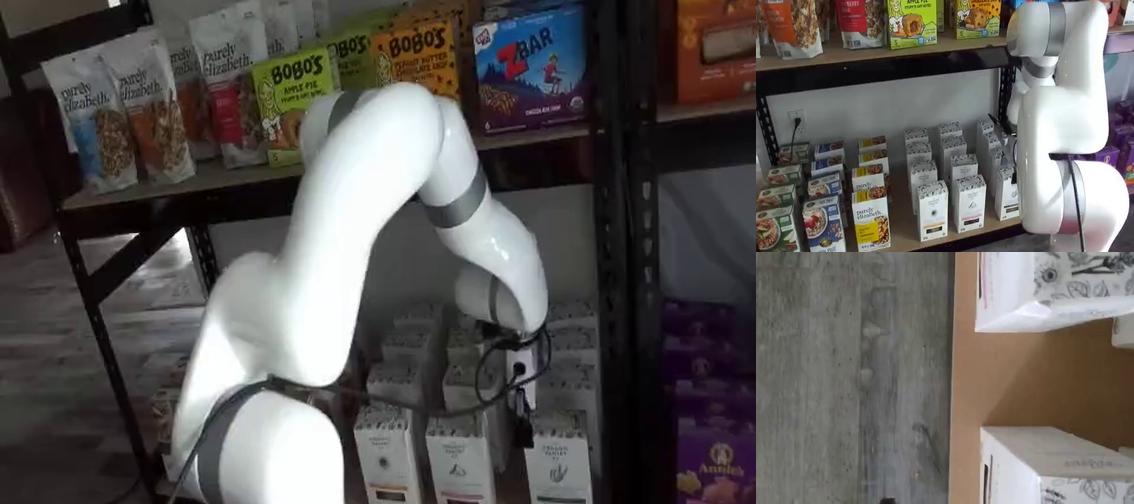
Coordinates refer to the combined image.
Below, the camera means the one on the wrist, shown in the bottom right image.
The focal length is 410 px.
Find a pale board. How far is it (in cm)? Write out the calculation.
Location: (1025, 374)
Opposite edges: (953, 340), (1110, 341)
Apparent size = √((1110 − 953)² + (341 − 340)²) = 157 px
Physical size ≈ 14.2 cm
Depth = focal length × physical size / apparent size = 410 × 14.2 / 157 = 37.1 cm
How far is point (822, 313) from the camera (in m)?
0.44
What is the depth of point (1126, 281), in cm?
19.1
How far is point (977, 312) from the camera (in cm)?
36.2
